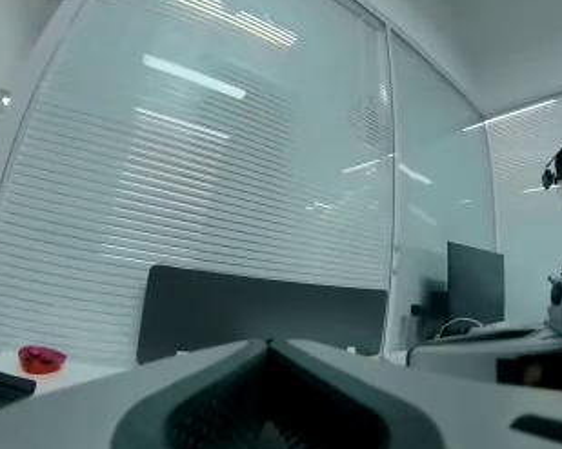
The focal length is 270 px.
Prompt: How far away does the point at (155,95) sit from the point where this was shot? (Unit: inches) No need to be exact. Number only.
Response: 25

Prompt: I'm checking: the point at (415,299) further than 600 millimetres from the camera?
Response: yes

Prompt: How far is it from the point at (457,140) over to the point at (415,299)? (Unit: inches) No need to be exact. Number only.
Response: 42

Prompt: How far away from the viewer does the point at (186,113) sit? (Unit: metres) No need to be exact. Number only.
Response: 0.69

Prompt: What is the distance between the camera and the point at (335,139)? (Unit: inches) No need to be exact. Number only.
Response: 38

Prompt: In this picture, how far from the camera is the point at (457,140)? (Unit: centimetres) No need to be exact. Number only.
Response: 151

